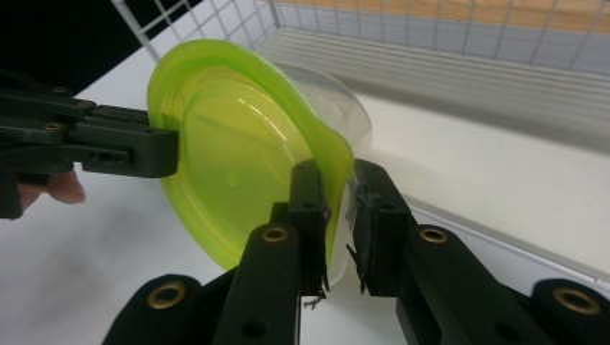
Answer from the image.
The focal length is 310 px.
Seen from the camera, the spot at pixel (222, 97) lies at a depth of 12.5 cm.
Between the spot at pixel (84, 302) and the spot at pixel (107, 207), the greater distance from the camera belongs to the spot at pixel (107, 207).
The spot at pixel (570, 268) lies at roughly 16.7 cm from the camera.
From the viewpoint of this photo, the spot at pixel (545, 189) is 18.7 cm away.
